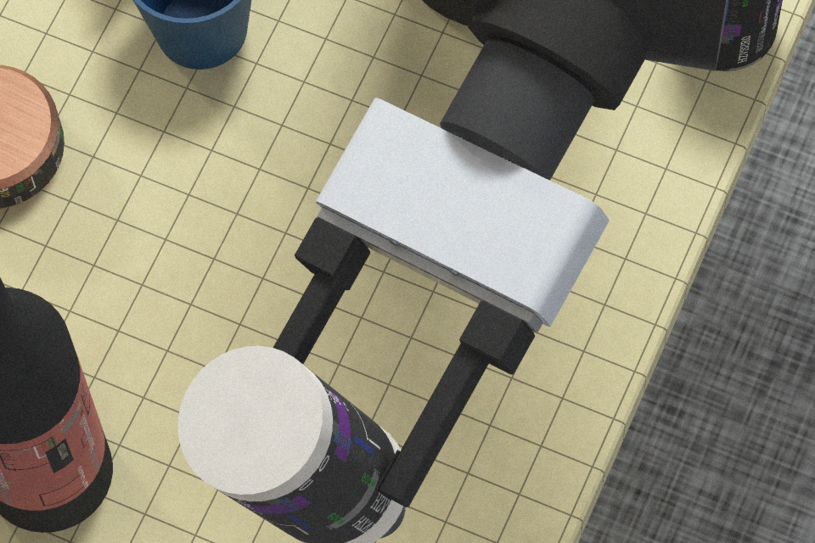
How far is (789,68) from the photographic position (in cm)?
260.9

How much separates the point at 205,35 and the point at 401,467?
494 mm

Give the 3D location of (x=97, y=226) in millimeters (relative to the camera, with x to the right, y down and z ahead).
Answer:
(-188, -28, 1827)

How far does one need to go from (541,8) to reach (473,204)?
9.7 cm

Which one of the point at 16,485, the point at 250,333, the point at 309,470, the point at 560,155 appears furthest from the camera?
the point at 250,333

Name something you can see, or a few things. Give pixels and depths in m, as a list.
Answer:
- bottle (288, 447): 1.313 m

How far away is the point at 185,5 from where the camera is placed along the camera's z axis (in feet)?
6.172

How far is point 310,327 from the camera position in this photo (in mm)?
1424

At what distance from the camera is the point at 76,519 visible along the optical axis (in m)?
1.745

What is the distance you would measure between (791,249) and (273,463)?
1291 millimetres

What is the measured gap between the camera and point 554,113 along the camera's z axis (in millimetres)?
1409

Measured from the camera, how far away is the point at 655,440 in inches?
97.50

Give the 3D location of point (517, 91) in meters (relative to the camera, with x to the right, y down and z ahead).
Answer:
(0.051, -0.084, 1.405)

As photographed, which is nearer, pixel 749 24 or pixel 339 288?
pixel 339 288

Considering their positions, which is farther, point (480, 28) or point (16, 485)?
point (16, 485)

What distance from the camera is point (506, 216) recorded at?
1.402 meters

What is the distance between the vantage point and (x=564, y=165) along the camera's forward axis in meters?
1.834

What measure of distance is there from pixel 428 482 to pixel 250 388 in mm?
444
